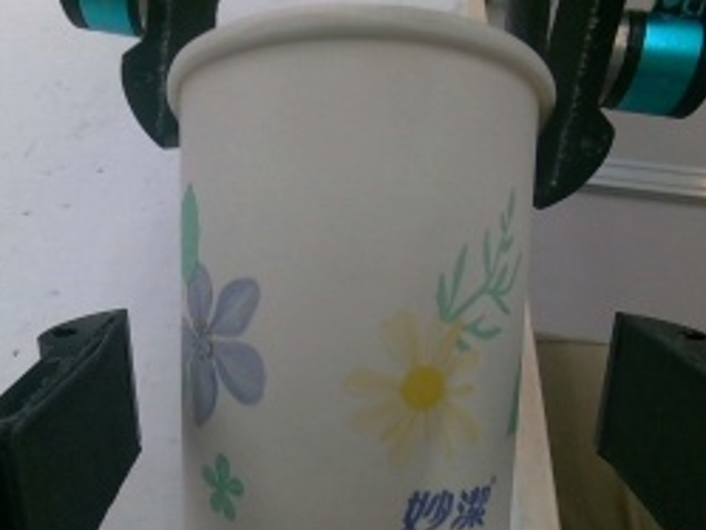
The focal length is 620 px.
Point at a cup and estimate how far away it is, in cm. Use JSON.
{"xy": [364, 109], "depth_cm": 6.6}
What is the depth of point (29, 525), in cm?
8.0
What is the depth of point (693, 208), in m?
1.176
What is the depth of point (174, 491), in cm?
21.9
